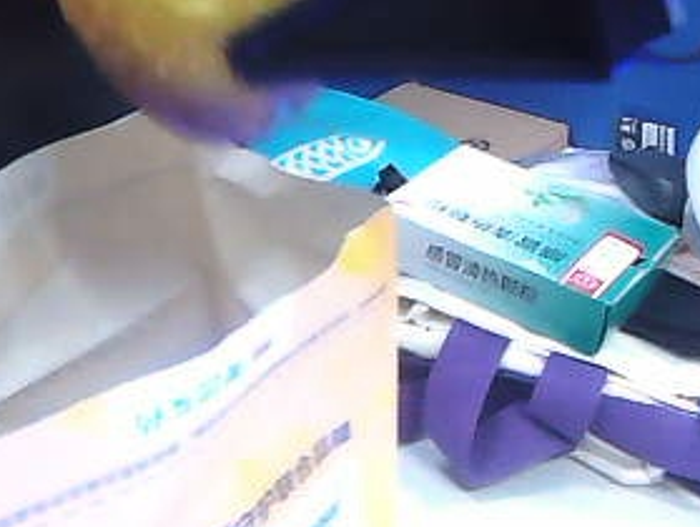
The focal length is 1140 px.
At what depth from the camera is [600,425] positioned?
0.595 meters

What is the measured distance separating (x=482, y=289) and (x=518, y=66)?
1.296ft

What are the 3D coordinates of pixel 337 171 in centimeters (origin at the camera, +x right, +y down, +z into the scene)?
(-0.8, -6.2, 76.6)

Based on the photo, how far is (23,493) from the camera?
0.806 ft

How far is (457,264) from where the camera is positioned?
63.7cm

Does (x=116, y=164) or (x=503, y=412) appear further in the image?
(x=503, y=412)

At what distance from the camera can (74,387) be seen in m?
0.380

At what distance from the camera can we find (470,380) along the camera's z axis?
600mm

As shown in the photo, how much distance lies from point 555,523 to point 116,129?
346 mm

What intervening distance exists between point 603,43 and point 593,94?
2.256ft

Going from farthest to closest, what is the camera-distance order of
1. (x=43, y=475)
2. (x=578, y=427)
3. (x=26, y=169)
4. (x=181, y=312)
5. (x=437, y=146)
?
(x=437, y=146), (x=578, y=427), (x=181, y=312), (x=26, y=169), (x=43, y=475)

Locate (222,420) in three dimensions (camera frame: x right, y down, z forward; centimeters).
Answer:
(-3.1, 3.7, 27.6)

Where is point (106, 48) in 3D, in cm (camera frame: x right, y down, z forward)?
(-5.4, -4.8, 25.1)

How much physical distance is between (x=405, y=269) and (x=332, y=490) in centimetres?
33.6

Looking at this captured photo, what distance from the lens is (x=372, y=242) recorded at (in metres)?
0.302

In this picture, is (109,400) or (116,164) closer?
(109,400)

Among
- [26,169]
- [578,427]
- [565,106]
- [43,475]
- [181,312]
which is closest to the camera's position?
[43,475]

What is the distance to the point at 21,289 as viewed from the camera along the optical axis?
350mm

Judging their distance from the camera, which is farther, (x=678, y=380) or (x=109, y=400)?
(x=678, y=380)

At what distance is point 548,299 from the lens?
2.004 ft

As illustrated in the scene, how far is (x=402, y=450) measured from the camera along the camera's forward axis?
643 millimetres

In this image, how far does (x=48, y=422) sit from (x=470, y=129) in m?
0.732

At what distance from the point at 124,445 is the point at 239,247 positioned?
11.2cm
